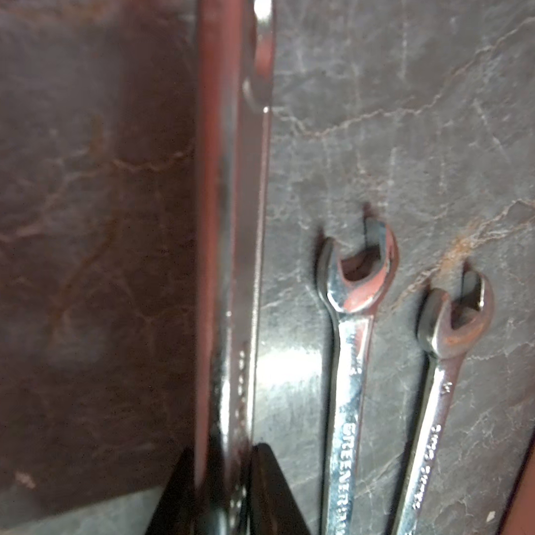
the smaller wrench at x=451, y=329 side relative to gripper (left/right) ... right
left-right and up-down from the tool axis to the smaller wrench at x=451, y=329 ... right by 3.0 inches and up by 0.8 inches
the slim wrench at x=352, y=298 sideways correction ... right by 1.4 inches
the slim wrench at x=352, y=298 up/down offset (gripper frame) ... up by 1.5 inches
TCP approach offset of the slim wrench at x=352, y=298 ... 0.8 inches
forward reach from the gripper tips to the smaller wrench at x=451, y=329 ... 1.2 inches
